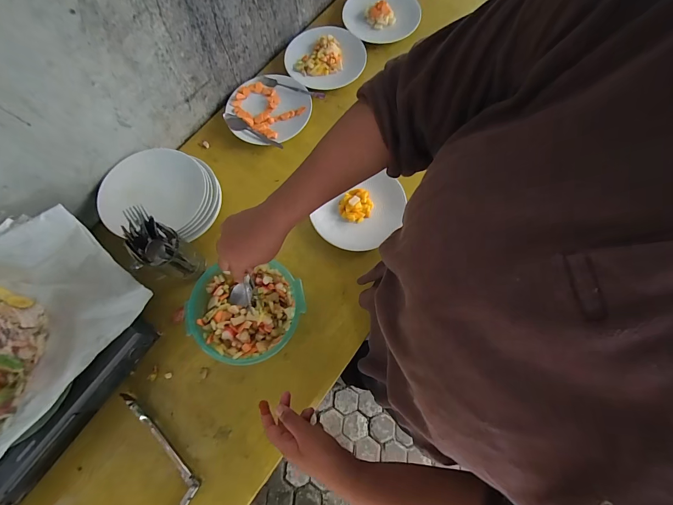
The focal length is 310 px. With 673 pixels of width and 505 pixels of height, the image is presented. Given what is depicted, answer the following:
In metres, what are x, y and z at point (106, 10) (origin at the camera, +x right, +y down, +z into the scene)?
(-0.348, -0.365, 0.475)

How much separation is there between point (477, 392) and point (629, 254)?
11.3 cm

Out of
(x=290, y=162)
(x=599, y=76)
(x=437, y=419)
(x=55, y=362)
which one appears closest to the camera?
(x=599, y=76)

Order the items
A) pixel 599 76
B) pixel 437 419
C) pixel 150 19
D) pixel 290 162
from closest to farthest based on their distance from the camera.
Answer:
pixel 599 76, pixel 437 419, pixel 150 19, pixel 290 162

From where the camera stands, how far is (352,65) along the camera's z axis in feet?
2.58

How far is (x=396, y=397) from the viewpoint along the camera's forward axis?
0.31 meters

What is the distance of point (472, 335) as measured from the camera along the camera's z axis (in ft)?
0.66

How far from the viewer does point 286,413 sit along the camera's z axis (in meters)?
0.41

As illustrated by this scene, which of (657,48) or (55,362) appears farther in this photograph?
(55,362)

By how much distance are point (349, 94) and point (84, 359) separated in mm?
756

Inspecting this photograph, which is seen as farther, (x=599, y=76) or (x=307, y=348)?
(x=307, y=348)

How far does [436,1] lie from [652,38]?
0.97m

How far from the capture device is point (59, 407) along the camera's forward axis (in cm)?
47.9

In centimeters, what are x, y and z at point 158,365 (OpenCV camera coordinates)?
(-33.1, 21.1, 58.4)

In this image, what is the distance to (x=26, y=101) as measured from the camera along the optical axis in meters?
0.46

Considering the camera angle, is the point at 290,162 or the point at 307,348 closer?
the point at 307,348

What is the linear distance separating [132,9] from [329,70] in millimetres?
424

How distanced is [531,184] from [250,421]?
1.872ft

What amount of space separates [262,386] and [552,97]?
581mm

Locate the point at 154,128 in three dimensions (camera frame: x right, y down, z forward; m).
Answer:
(-0.385, -0.263, 0.665)

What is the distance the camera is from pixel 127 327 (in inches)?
20.28

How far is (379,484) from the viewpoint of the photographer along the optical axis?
35.6 centimetres

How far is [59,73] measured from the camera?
47.1cm
